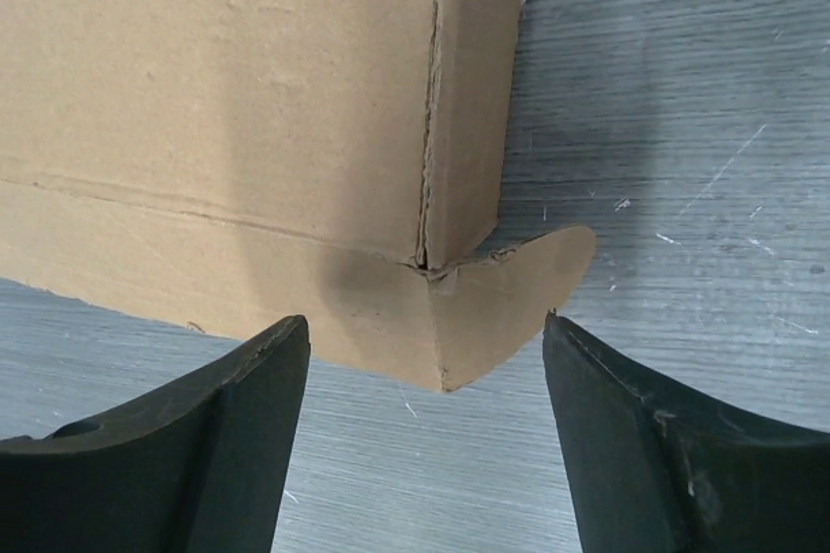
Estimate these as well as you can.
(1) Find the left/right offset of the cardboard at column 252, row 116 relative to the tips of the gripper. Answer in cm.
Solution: Left by 4.6 centimetres
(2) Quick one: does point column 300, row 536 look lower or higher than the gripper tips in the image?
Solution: Lower
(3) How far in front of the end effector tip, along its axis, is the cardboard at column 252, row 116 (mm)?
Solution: Approximately 40 millimetres
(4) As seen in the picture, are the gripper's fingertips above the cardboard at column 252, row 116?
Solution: No
